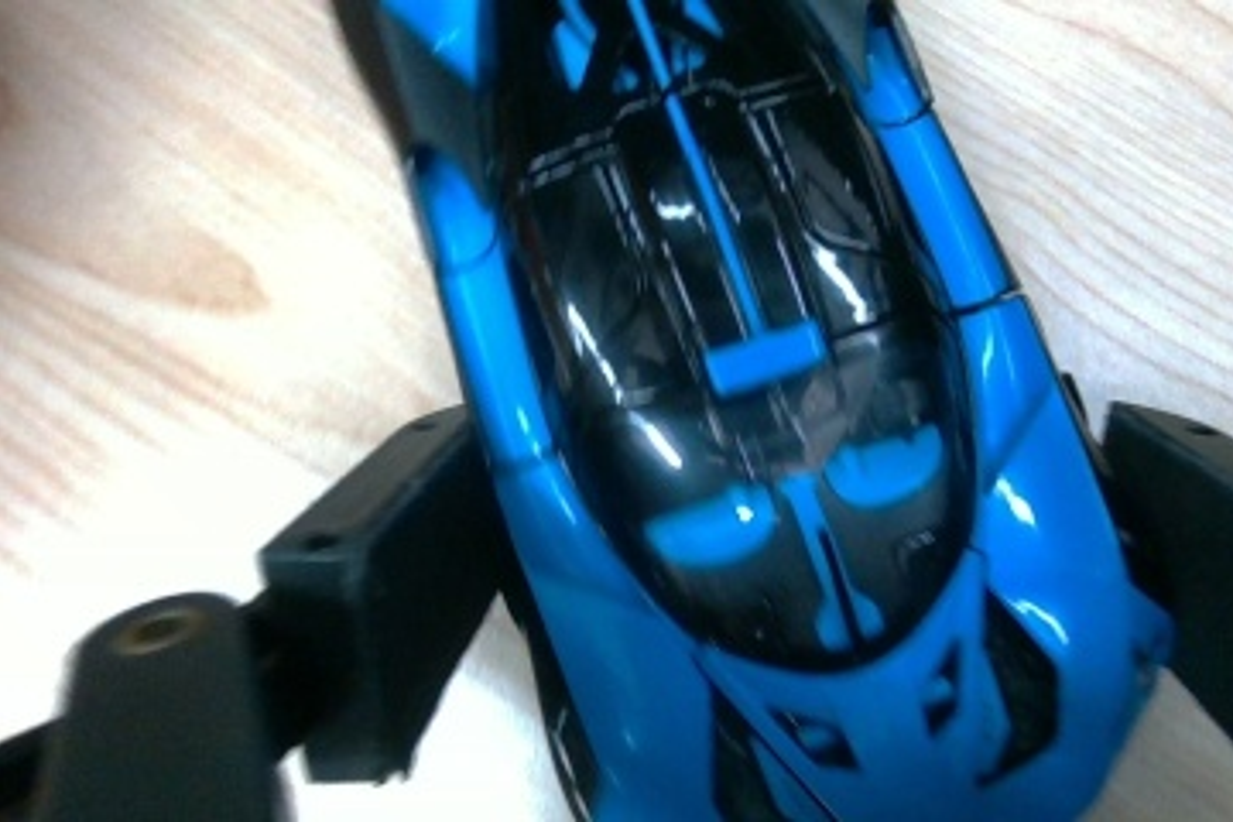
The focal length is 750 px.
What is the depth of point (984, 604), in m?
0.069
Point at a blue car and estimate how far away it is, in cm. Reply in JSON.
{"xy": [851, 638], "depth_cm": 6.8}
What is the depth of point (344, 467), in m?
0.104
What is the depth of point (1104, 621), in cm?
7.0
